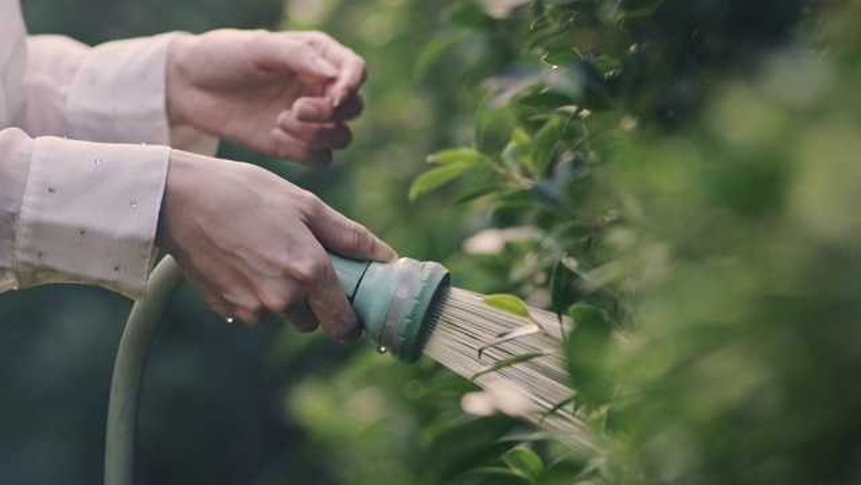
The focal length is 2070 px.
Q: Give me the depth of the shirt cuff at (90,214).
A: Somewhere near 4.2 ft.
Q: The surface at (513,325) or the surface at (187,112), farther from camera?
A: The surface at (187,112) is the more distant one.
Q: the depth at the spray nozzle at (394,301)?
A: 4.1 ft, roughly.
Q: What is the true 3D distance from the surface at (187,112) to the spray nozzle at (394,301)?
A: roughly 1.7 ft
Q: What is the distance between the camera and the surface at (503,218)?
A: About 4.9 ft from the camera.
